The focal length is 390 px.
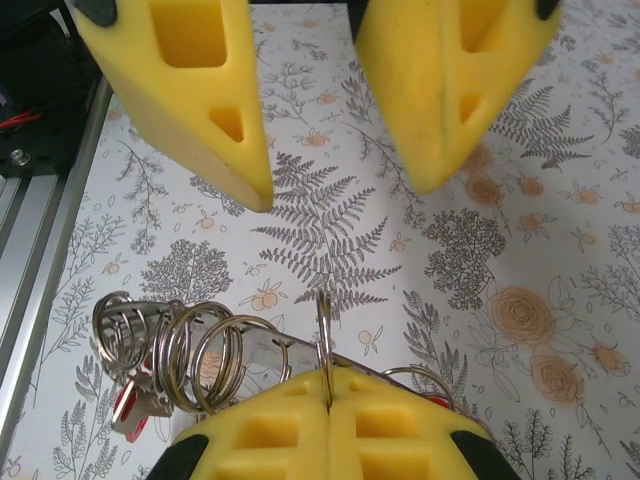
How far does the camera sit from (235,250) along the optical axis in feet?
0.93

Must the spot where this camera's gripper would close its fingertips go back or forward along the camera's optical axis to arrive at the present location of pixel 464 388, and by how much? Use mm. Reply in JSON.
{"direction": "forward", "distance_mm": 136}

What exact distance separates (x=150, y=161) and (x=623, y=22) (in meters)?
0.55

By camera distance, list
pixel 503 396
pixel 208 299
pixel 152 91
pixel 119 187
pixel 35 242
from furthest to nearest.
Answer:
pixel 119 187 > pixel 35 242 > pixel 208 299 > pixel 503 396 > pixel 152 91

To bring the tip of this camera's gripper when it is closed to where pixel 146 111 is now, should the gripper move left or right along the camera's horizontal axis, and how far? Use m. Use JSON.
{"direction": "left", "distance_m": 0.031}

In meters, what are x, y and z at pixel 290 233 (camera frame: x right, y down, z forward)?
(-0.024, -0.005, 0.290)

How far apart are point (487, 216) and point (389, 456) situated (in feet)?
0.89

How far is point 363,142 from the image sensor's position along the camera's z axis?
34.3 cm

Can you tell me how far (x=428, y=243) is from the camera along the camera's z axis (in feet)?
0.93

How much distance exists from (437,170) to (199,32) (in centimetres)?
5.0

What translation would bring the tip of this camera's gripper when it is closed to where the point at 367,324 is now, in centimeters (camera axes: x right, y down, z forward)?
(2.7, 1.9, 15.8)

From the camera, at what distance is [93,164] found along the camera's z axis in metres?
0.33

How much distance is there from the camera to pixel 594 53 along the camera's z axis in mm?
420

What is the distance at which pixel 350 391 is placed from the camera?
0.08m

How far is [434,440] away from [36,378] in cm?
26.1

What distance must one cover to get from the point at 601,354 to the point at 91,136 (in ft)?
1.41

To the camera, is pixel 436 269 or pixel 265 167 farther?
pixel 436 269

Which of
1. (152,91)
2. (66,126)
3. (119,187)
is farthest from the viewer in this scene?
(66,126)

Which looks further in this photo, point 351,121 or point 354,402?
point 351,121

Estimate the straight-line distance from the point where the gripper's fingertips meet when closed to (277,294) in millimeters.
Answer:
173

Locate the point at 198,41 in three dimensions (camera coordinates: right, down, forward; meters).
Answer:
(-0.021, -0.034, 0.066)

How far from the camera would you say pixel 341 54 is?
0.42 metres

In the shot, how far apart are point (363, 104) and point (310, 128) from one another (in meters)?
0.06

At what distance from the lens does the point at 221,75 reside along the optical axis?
0.206ft

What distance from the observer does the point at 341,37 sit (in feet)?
1.44

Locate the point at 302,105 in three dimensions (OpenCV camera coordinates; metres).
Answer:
(-0.019, -0.128, 0.372)

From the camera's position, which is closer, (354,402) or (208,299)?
(354,402)
